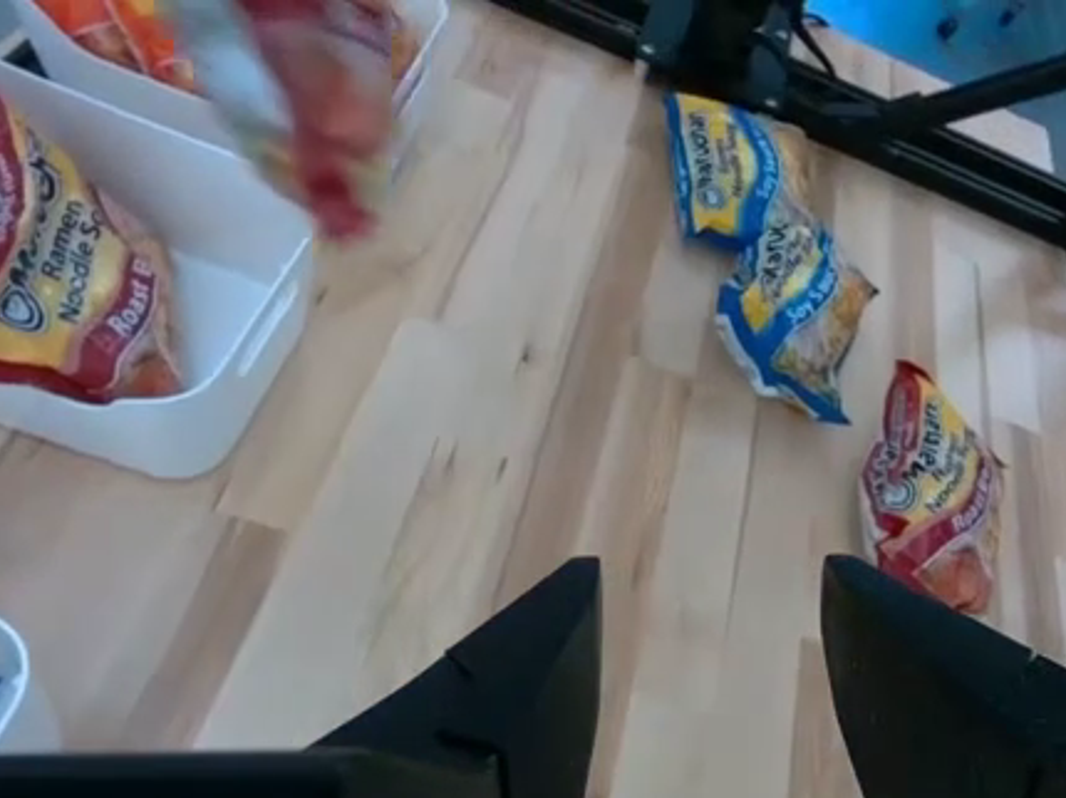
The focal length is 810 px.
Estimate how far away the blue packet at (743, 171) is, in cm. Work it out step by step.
Real size: about 9.8 cm
Endpoints: (673, 171), (804, 171)
Apparent size = 804 - 673 = 131 px
Distance from the camera = focal length * real size / apparent size = 810 * 9.8 / 131 = 60.6 cm
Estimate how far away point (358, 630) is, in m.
0.363
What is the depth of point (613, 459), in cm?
45.5
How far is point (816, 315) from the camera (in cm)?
49.5
